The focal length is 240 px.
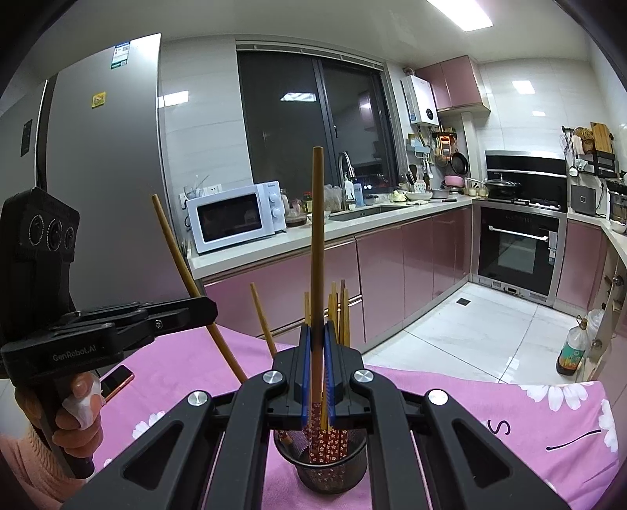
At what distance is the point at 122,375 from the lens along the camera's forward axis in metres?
0.346

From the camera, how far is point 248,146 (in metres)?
1.298

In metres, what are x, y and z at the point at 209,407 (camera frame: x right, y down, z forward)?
(-0.032, 0.041, 0.060)

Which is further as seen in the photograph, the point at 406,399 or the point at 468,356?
the point at 468,356

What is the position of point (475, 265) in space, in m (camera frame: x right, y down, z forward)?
(1.419, -0.060, 1.786)

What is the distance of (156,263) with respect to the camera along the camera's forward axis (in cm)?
62.8

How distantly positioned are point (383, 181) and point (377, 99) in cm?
81.4

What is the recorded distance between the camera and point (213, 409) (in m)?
0.063

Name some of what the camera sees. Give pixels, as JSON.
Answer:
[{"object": "dark mesh cup", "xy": [331, 471]}]

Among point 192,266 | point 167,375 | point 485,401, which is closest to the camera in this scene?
point 485,401

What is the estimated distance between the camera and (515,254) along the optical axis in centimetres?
142.9

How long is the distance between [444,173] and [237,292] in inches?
89.26

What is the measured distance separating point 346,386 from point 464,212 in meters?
2.028

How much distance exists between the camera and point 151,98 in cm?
47.7

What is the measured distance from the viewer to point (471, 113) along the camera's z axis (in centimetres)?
158.0

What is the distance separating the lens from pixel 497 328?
123.6cm

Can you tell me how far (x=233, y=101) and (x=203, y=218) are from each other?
0.812m

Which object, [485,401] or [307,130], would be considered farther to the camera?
[307,130]
